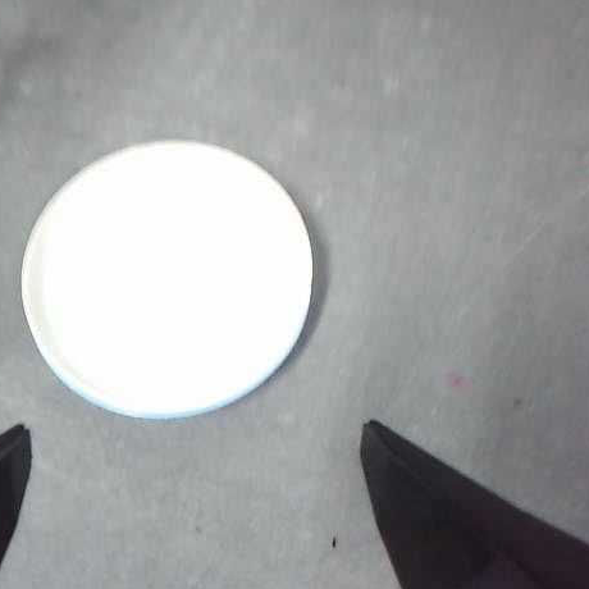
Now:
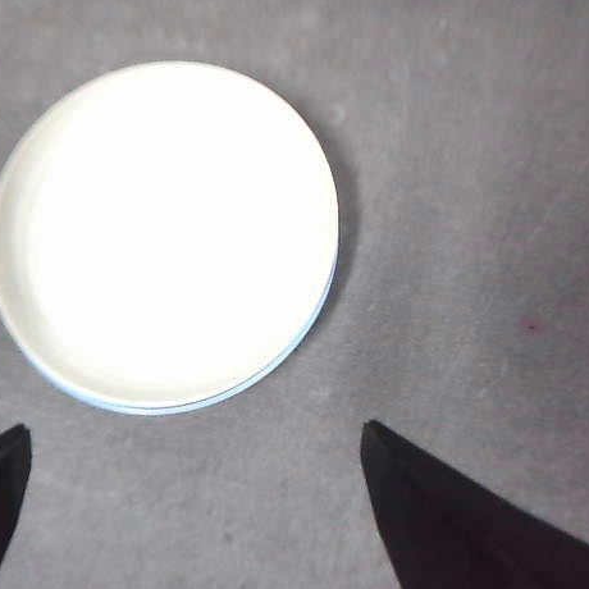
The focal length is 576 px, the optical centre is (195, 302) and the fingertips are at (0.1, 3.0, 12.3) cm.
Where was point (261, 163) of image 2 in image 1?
[253, 228]
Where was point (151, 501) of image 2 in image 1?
[135, 493]
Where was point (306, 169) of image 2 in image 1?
[290, 237]
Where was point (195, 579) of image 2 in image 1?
[166, 562]
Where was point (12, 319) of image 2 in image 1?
[35, 327]
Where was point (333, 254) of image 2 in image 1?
[305, 306]
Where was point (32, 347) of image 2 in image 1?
[51, 352]
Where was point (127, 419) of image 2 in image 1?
[122, 422]
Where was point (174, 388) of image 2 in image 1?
[164, 401]
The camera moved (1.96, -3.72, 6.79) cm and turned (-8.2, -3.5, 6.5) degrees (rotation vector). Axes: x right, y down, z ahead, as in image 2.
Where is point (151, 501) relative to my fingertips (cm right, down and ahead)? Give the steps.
Same point in image 1: (135, 493)
Lens distortion: small
Corrected for the turn = (135, 493) rotated by (8.2, 3.5, -6.5) degrees = (188, 408)
Disparity in y = 408 - 501 = -93 px
Pixels from centre = 408 - 302 = 106 px
Depth = (focal length × move down - pixels from centre × move ahead) / disparity = (576 × (-3.72) - 106 × 6.79) / (-93) = (-2142.72 - 719.74) / (-93) = -2862.46 / (-93) = 30.8 cm
Right of the camera = (x - centre x) × depth / focal length = (151 - 195) × 30.8 / 576 = -2.4 cm
Down from the camera = (y - centre y) × depth / focal length = (501 - 302) × 30.8 / 576 = 10.6 cm
Offset = (right, down, depth) - fingertips = (-2.4, 10.6, 30.8) - (0.1, 3.0, 12.3) = (-2.5, 7.6, 18.5) cm
Would closing now pinch that exact spot? no
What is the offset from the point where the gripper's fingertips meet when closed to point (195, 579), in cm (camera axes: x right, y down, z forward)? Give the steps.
Same point in image 1: (166, 562)
Lens distortion: small
Corrected for the turn = (166, 562) rotated by (8.2, 3.5, -6.5) degrees = (225, 468)
Disparity in y = 468 - 579 = -111 px
Pixels from centre = 468 - 302 = 166 px
Depth = (focal length × move down - pixels from centre × move ahead) / disparity = (576 × (-3.72) - 166 × 6.79) / (-111) = (-2142.72 - 1127.14) / (-111) = -3269.86 / (-111) = 29.5 cm
Right of the camera = (x - centre x) × depth / focal length = (195 - 195) × 29.5 / 576 = 0.0 cm
Down from the camera = (y - centre y) × depth / focal length = (579 - 302) × 29.5 / 576 = 14.2 cm
Offset = (right, down, depth) - fingertips = (0.0, 14.2, 29.5) - (0.1, 3.0, 12.3) = (-0.1, 11.2, 17.2) cm
Would closing now pinch that exact spot? no
